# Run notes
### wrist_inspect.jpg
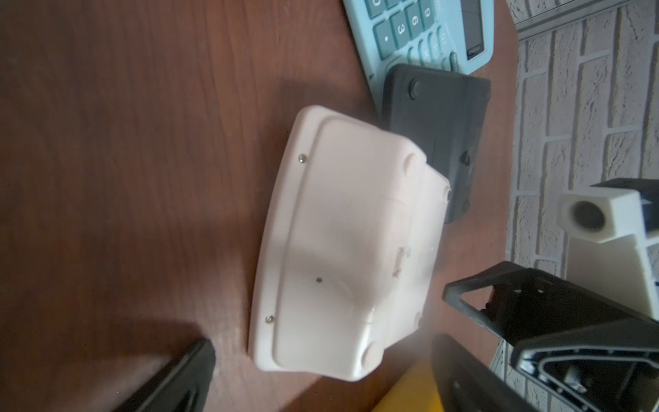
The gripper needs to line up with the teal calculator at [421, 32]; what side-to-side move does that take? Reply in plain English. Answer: About 0.069 metres right.
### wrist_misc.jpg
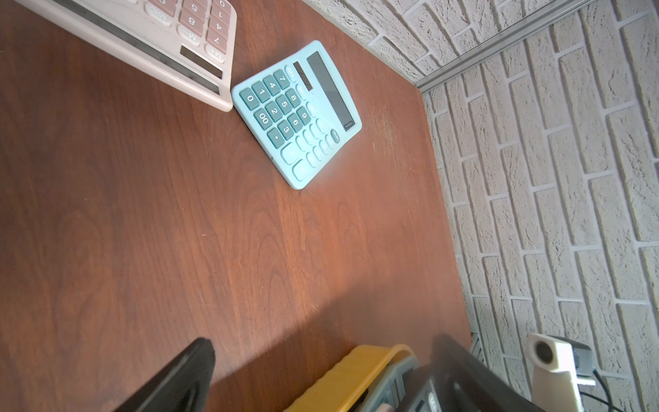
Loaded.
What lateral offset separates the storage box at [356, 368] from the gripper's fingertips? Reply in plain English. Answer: It comes to 0.034 metres right.
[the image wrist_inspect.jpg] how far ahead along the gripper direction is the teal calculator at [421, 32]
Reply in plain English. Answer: Approximately 0.137 metres.
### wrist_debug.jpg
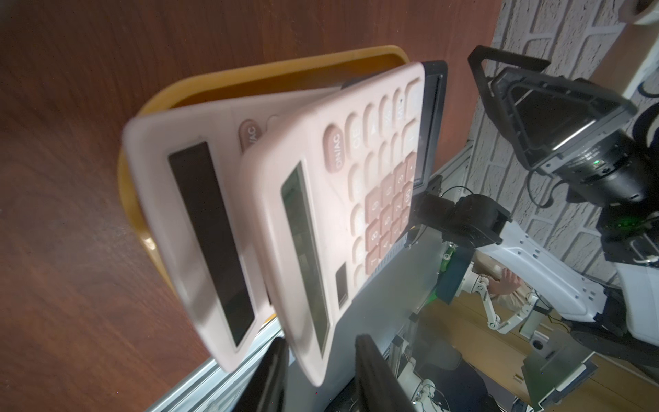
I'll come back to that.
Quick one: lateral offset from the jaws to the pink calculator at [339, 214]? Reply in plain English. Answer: Best guess: 0.007 metres right.
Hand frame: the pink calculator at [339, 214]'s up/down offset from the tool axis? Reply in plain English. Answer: Offset is 0.041 metres up.
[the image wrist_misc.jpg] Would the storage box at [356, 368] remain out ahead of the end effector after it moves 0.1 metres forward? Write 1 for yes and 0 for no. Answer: 0
